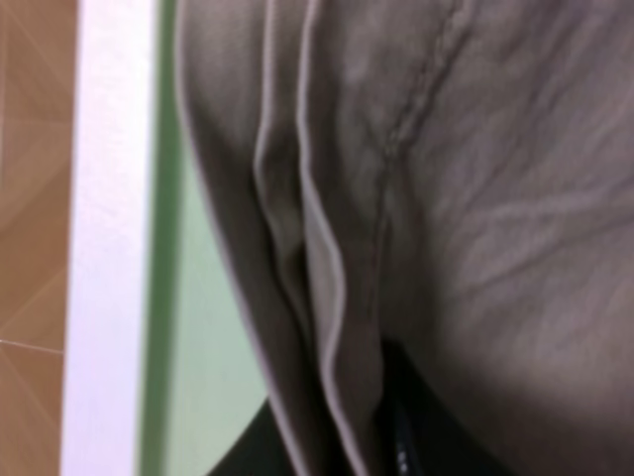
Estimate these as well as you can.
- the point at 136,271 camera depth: 222 mm
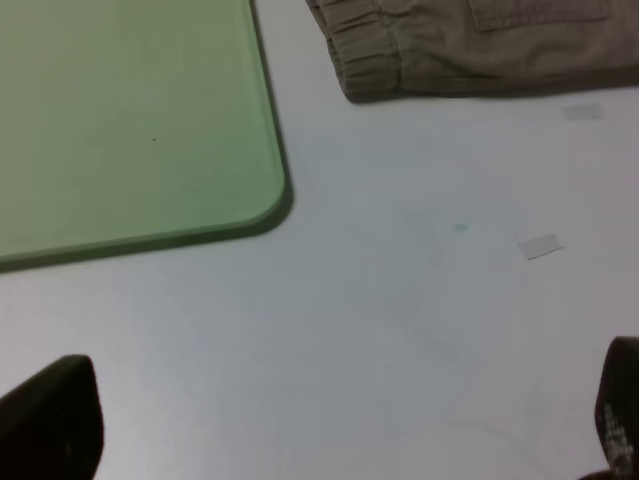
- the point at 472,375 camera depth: 350 mm
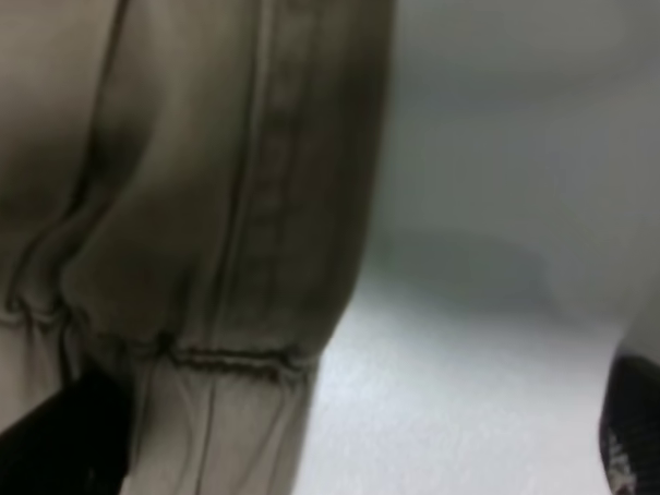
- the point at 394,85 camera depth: 98 mm
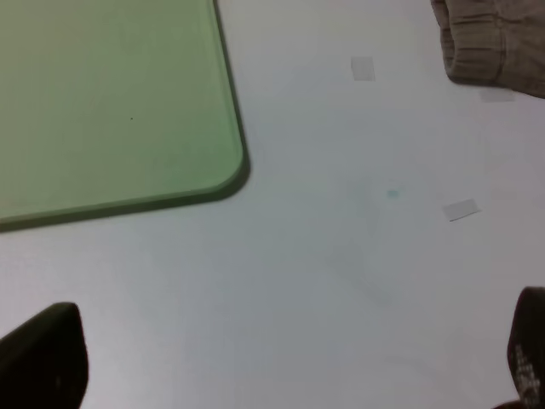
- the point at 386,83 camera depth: 457 mm
